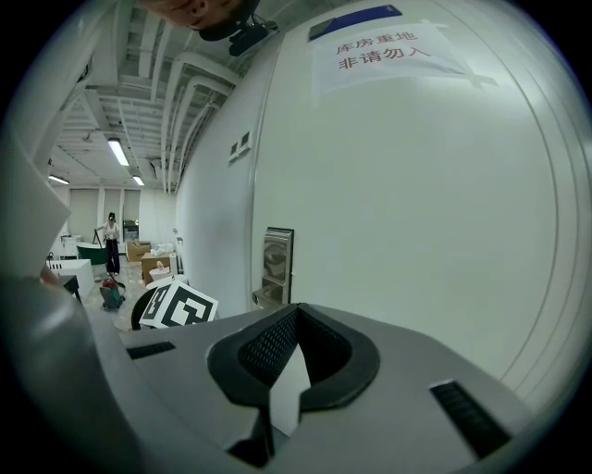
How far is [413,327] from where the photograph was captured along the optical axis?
13.6 centimetres

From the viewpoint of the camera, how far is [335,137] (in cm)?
20.1

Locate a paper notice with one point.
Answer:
[384,51]

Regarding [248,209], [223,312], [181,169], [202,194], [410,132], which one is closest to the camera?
[410,132]

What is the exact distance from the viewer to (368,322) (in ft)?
0.22

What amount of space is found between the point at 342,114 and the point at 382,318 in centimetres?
32.9

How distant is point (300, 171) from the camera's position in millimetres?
244

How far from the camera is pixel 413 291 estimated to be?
0.465 feet

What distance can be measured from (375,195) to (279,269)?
20.7 cm

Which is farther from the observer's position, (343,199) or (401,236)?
(343,199)

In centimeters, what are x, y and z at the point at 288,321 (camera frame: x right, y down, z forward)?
(-0.6, 5.8, 8.4)

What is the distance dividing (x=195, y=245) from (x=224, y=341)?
1.52m

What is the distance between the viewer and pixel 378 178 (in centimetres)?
16.8

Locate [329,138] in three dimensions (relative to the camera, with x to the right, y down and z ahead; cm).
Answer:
(5.5, -16.2, 20.7)

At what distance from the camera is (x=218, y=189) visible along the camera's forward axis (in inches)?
28.57

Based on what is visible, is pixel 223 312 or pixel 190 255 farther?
pixel 190 255

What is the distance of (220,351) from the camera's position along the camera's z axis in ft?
0.14

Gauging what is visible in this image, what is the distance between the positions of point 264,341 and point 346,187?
0.671 feet
